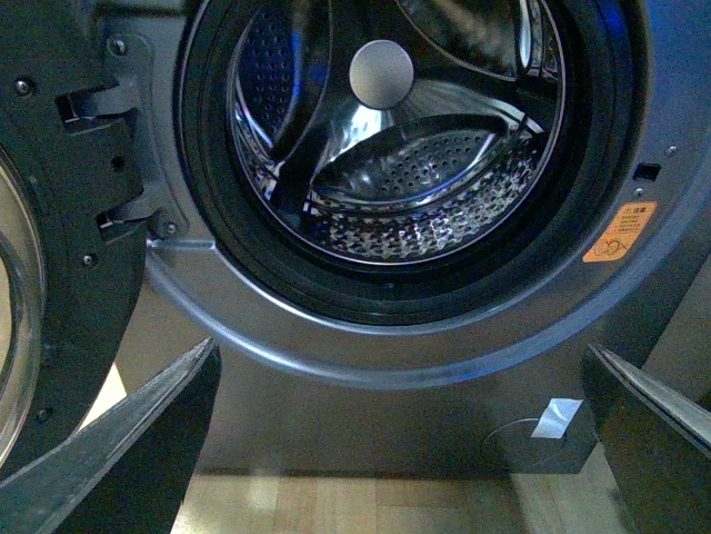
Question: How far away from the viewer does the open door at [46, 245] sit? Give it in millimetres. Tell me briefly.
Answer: Approximately 283 mm.

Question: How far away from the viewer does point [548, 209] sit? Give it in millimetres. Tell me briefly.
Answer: Approximately 433 mm.

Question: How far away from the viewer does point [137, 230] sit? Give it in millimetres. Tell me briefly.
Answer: Approximately 363 mm.

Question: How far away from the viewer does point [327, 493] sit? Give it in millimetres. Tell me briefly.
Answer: Approximately 619 mm.

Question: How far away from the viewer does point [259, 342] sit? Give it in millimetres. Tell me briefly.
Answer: Approximately 489 mm.

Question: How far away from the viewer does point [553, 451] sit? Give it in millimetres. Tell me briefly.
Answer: Approximately 598 mm.

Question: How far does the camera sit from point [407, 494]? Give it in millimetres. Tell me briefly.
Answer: It's roughly 622 mm from the lens.

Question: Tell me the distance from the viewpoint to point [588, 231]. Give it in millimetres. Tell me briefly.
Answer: Approximately 408 mm.

